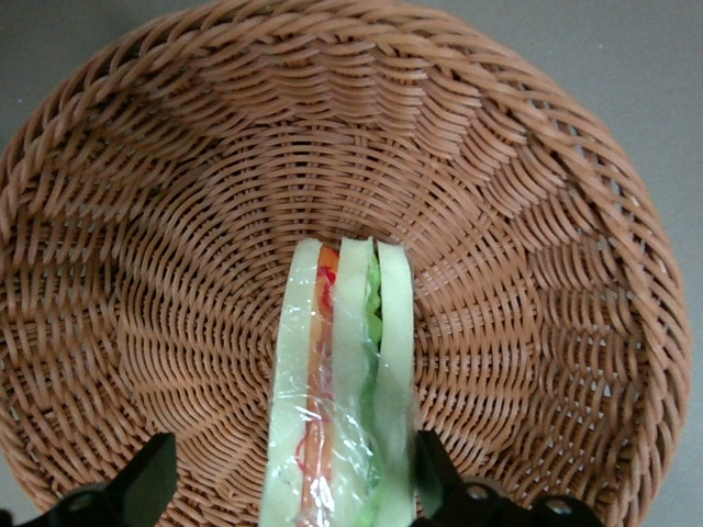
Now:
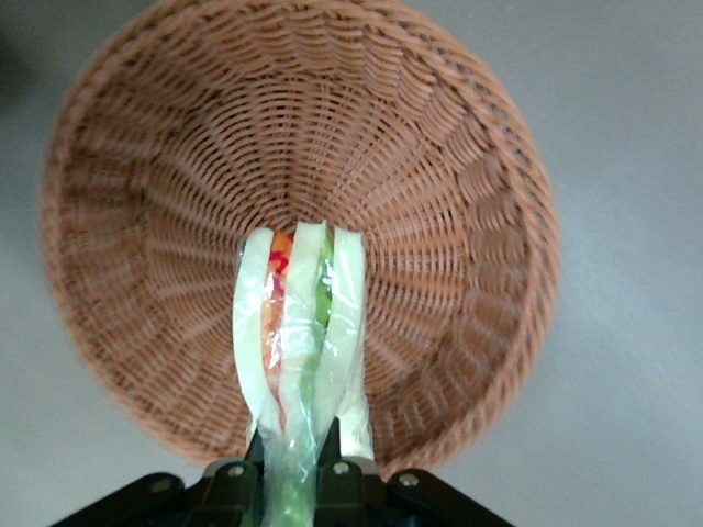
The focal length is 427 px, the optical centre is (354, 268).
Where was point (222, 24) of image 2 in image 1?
[230, 59]
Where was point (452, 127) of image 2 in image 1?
[534, 199]
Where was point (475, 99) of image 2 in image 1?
[585, 170]
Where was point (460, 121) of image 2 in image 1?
[551, 193]
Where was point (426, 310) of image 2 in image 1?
[484, 420]
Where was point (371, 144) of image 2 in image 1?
[421, 213]
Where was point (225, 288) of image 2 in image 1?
[220, 388]
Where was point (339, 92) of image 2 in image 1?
[379, 146]
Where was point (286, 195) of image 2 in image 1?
hidden
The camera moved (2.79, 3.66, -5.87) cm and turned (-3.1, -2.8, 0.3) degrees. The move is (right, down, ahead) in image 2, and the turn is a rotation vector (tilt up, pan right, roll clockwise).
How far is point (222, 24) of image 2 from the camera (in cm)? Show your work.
In image 1: (230, 59)
Lens distortion: small
With the camera's turn undone = (230, 59) rotated by (3.1, 2.8, -0.3) degrees = (248, 33)
Shift in x = 248 - 222 = 26 px
Pixels from centre = 248 - 354 = -106 px
Depth = (focal length * move right - pixels from centre * move ahead) / shift = (427 * 2.79 - (-106) * (-5.87)) / 26 = (1191.33 - 622.22) / 26 = 569.11 / 26 = 21.9 cm
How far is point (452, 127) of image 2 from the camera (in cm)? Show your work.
In image 1: (534, 199)
Lens distortion: small
With the camera's turn undone = (534, 199) rotated by (3.1, 2.8, -0.3) degrees = (561, 172)
Shift in x = 561 - 452 = 109 px
Pixels from centre = 561 - 354 = 207 px
Depth = (focal length * move right - pixels from centre * move ahead) / shift = (427 * 2.79 - 207 * (-5.87)) / 109 = (1191.33 - (-1215.09)) / 109 = 2406.42 / 109 = 22.1 cm
